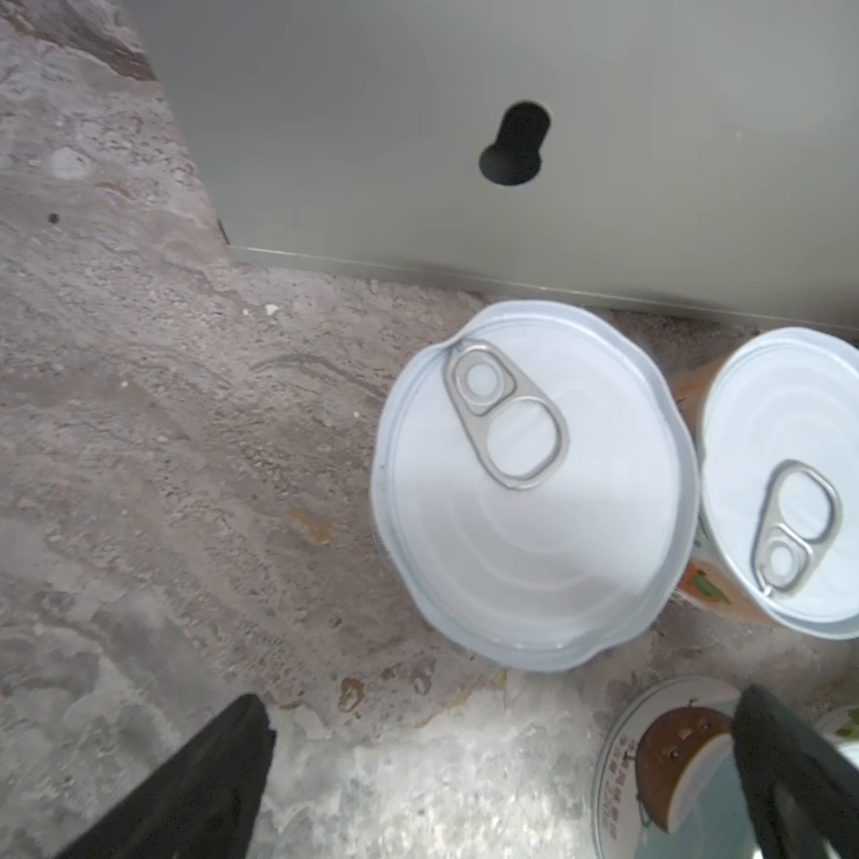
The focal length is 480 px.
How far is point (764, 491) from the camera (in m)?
0.122
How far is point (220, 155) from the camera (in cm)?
12.6
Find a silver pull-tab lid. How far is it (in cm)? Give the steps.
Pixel: (487, 383)
Opposite edges: (446, 363), (554, 471)
Size in the image = √((554 - 446)² + (471 - 363)²) = 153 px
Actual size ≈ 3.3 cm
Depth = focal length · actual size / size in the image = 480 · 3.3 / 153 = 10.4 cm
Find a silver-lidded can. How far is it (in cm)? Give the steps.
Pixel: (535, 481)
Opposite edges: (451, 339), (626, 640)
Size in the image = √((626 - 451)² + (640 - 339)²) = 348 px
Actual size ≈ 7.3 cm
Depth = focal length · actual size / size in the image = 480 · 7.3 / 348 = 10.1 cm
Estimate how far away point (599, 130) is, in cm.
11.7
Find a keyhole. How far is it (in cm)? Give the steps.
Pixel: (511, 162)
Opposite edges: (497, 183), (542, 107)
Size in the image = √((542 - 497)² + (183 - 107)²) = 88 px
Actual size ≈ 2.3 cm
Depth = focal length · actual size / size in the image = 480 · 2.3 / 88 = 12.5 cm
